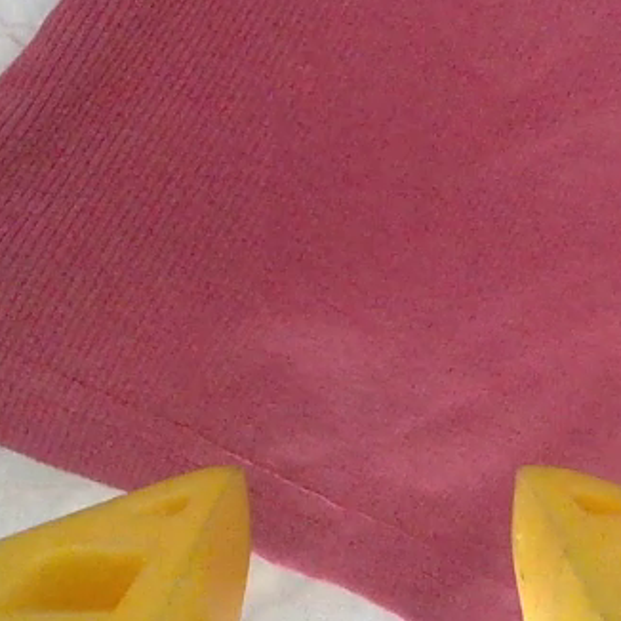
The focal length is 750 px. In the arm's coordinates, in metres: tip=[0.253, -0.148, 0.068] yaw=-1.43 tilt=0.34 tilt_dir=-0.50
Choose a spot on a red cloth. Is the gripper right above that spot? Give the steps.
Red cloth: at (490, 120)
Where the gripper would land: (323, 361)
Offset right in the picture ≈ 0.032 m
Offset up in the picture ≈ 0.045 m
Picture right, in the arm's axes = (cos(yaw), sin(yaw)) = (cos(-1.43), sin(-1.43)) = (0.140, -0.990)
Picture up, in the arm's axes = (-sin(yaw), cos(yaw)) = (0.990, 0.140)
Move = offset right × picture right + offset up × picture up = 0.032 × (0.140, -0.990) + 0.045 × (0.990, 0.140) = (0.049, -0.025) m
Target = tip + move = (0.253, -0.148) + (0.049, -0.025) = (0.302, -0.173) m
Distance to move = √(0.049² + (-0.025)²) = 0.055 m
Lined up (within 0.02 m)? 0.055 ≥ 0.02, so no
